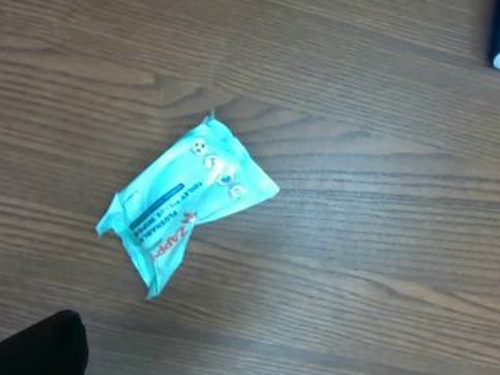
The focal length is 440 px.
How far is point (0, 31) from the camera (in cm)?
33.8
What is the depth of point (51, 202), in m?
0.333
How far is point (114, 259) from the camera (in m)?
0.337
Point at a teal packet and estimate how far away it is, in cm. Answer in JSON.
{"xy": [204, 181], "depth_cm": 32.8}
